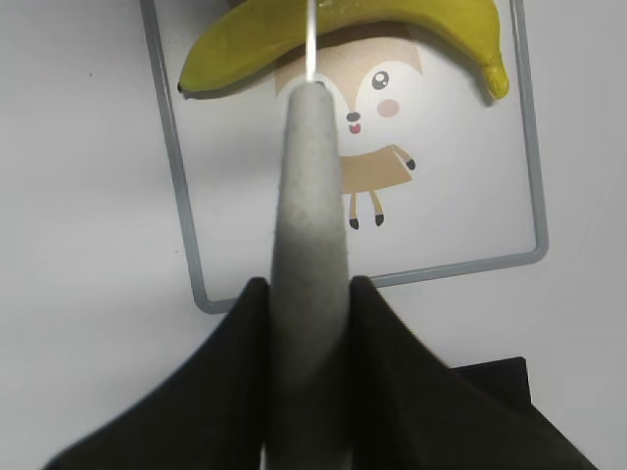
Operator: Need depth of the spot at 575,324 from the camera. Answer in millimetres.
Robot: 311 millimeters
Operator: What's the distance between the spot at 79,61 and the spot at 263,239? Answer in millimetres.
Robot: 152 millimeters
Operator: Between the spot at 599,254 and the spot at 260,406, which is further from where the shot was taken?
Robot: The spot at 599,254
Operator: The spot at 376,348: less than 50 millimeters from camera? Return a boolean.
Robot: False
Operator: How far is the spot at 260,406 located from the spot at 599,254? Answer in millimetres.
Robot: 286 millimeters
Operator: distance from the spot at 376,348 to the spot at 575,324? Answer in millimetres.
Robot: 277 millimeters
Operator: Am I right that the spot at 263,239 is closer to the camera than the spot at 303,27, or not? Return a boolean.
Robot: False
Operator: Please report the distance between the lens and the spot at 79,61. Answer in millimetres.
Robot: 288 millimeters
